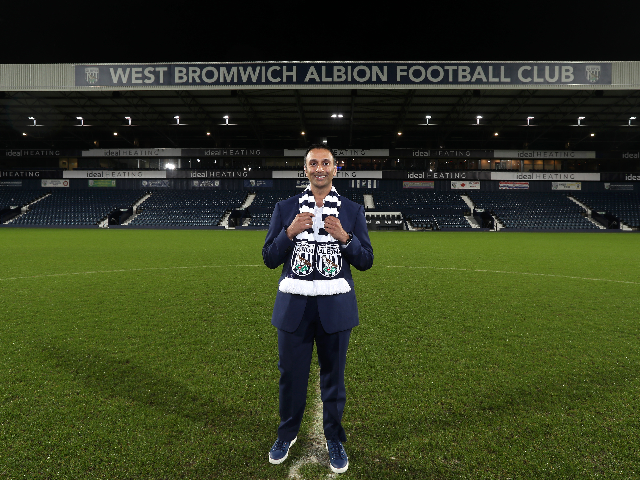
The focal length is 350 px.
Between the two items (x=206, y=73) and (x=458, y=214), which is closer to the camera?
(x=206, y=73)

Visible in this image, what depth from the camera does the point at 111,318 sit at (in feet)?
17.0

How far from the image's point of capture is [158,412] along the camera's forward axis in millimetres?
2793

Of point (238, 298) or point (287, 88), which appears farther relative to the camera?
point (287, 88)

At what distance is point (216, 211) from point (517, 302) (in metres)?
32.7

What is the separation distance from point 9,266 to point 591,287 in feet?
47.3

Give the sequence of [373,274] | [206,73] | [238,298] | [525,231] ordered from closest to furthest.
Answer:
[238,298]
[373,274]
[206,73]
[525,231]

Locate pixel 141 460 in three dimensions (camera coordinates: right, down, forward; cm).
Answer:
(-115, 143, 228)

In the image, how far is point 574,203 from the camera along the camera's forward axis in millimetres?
37000

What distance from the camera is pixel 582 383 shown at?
3328mm

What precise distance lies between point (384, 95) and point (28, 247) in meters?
24.0

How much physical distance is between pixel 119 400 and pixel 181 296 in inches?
147

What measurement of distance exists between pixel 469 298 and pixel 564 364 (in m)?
2.85

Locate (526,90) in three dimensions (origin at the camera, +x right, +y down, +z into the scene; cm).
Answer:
(1509, -1095, 2569)

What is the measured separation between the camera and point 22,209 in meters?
35.9

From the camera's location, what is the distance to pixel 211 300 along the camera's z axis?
6.32 m

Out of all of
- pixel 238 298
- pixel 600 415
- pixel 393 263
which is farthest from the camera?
pixel 393 263

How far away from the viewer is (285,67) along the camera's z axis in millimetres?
24453

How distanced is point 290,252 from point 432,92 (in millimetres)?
28222

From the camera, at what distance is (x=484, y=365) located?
369cm

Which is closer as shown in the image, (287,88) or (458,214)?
(287,88)

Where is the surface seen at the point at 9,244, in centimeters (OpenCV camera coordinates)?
(-1342, 21, 1519)

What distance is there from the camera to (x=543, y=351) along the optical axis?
4074 mm
